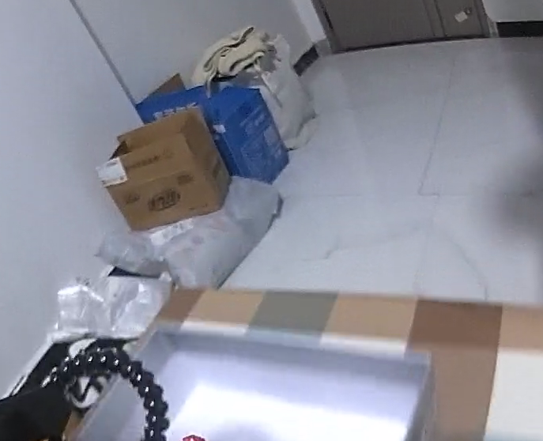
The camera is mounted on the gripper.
### Is the gap between the camera and the surface at [179, 298] smaller than 20 cm? Write 1 for yes and 0 for no.
0

### Measure the surface at [145, 147] to the surface at [235, 172], straight line. Answer in centimetres.
31.0

### Determine whether the surface at [145, 147] is located at a distance greater than 50 cm from the camera. Write 1 for yes and 0 for no.
1

### how about the surface at [81, 208], is it farther than 180 cm from the camera
Write 1 for yes and 0 for no.
0

### What is the direct line distance between the surface at [179, 298] and the surface at [237, 128]? Answer in centimetres.
97.1

### Tell me how far into the scene the surface at [465, 24] sits, measured from the camera. Answer in centimetres.
213.0

### What distance separates the surface at [47, 52] from the camera? Answer in centimetres.
112.9

### In the actual world, the surface at [465, 24] is how far from the surface at [47, 52]? Answer in centimetres.
188.1

